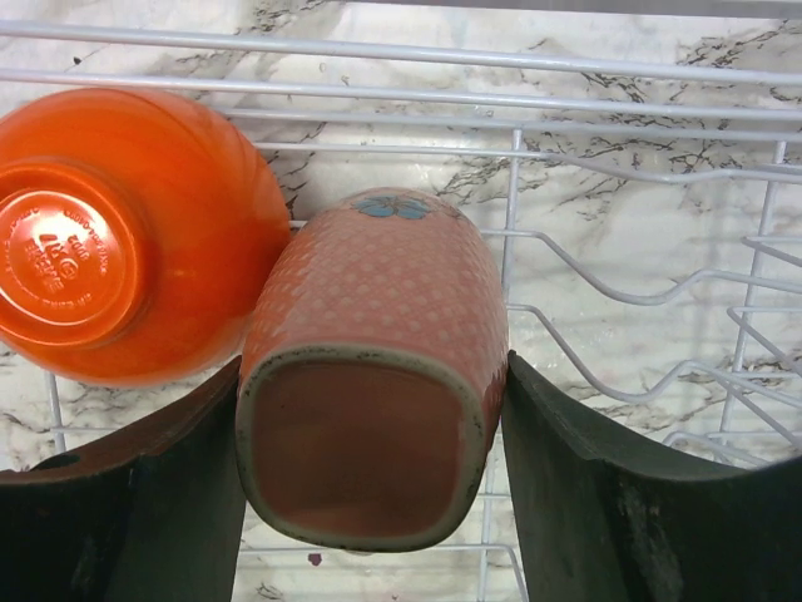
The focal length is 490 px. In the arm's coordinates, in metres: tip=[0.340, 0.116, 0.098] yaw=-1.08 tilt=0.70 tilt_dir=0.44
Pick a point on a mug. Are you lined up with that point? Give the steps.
Mug: at (377, 365)
Where the gripper would land if lowered straight down: (384, 368)
Offset right in the picture ≈ -0.002 m
Offset up in the picture ≈ 0.016 m
Picture right, in the arm's axes = (cos(yaw), sin(yaw)) = (cos(-1.08), sin(-1.08)) = (0.471, -0.882)
Picture up, in the arm's axes = (-sin(yaw), cos(yaw)) = (0.882, 0.471)
Move = offset right · picture right + offset up · picture up = -0.002 · (0.471, -0.882) + 0.016 · (0.882, 0.471) = (0.013, 0.009) m
Goal = tip + move = (0.340, 0.116) + (0.013, 0.009) = (0.353, 0.125) m
Distance to move = √(0.013² + 0.009²) = 0.016 m
Lined up (within 0.02 m)? 0.016 < 0.02, so yes
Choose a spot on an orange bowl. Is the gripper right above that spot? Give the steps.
Orange bowl: at (119, 231)
Where the gripper would land if lowered straight down: (384, 368)
Offset right in the picture ≈ -0.072 m
Offset up in the picture ≈ 0.042 m
Picture right, in the arm's axes = (cos(yaw), sin(yaw)) = (cos(-1.08), sin(-1.08)) = (0.471, -0.882)
Picture up, in the arm's axes = (-sin(yaw), cos(yaw)) = (0.882, 0.471)
Move = offset right · picture right + offset up · picture up = -0.072 · (0.471, -0.882) + 0.042 · (0.882, 0.471) = (0.003, 0.083) m
Goal = tip + move = (0.340, 0.116) + (0.003, 0.083) = (0.343, 0.199) m
Distance to move = √(0.003² + 0.083²) = 0.083 m
Lined up (within 0.02 m)? 0.083 ≥ 0.02, so no
